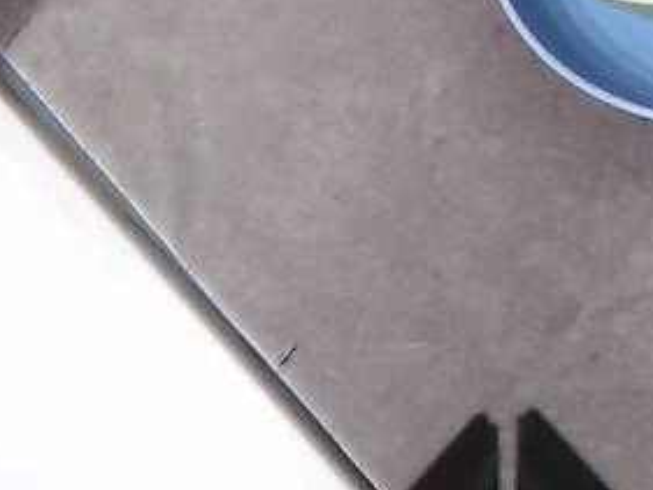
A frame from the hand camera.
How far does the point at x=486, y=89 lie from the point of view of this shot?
37.3 centimeters
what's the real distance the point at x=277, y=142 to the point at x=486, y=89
8.8 centimeters
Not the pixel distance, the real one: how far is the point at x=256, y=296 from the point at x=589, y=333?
13.1 centimeters
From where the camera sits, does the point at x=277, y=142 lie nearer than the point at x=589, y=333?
no
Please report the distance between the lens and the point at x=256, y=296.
40.0 centimeters
